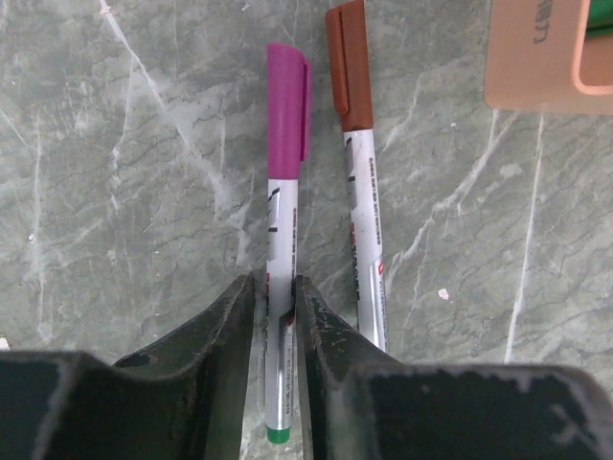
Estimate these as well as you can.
Out of the spot at 482,238 and the spot at 117,206, closest to the camera is the spot at 117,206.
The distance between the lens and the spot at 202,153 is fourteen centimetres.
Along the camera's viewing axis, the spot at 286,119 is thirteen centimetres out.
